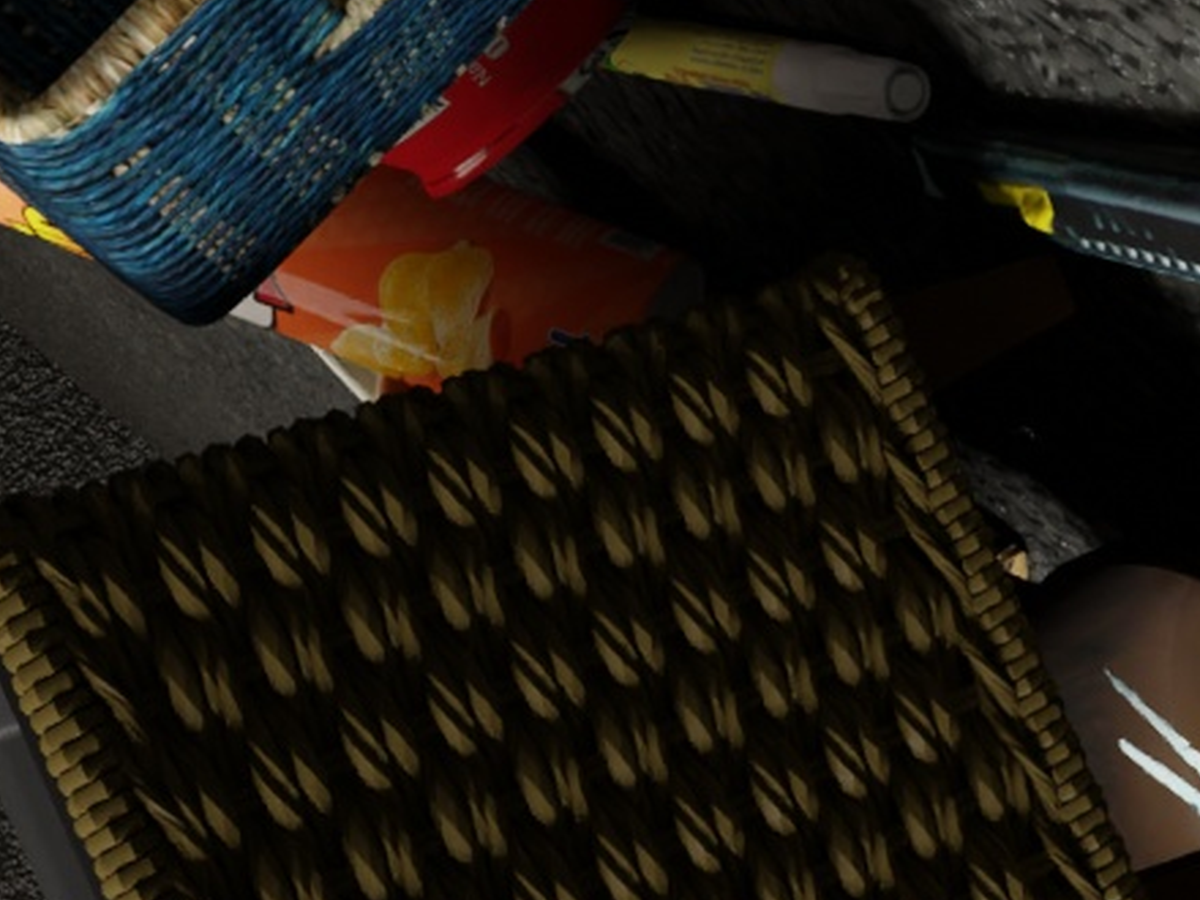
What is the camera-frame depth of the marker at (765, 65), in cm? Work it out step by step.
Edges: (612, 43), (931, 96)
Physical size parallel to the image plane ≈ 6.9 cm
Apparent size = √((931 - 612)² + (96 - 43)²) = 323 px
Focal length ≈ 2500 px
Distance from the camera = focal length × physical size / apparent size = 2500 × 6.9 / 323 = 53.4 cm
